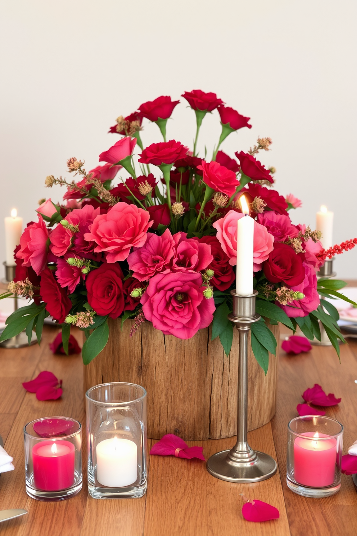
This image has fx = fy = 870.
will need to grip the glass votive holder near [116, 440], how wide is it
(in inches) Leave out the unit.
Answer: 3.0
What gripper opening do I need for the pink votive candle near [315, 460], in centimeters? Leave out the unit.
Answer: 5.5
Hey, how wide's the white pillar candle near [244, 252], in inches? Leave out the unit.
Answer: 0.8
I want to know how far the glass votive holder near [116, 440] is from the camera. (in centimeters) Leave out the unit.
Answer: 114.9
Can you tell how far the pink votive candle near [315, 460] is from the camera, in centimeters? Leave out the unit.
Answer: 112.4
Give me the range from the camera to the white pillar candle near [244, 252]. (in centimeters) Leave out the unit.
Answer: 112.8
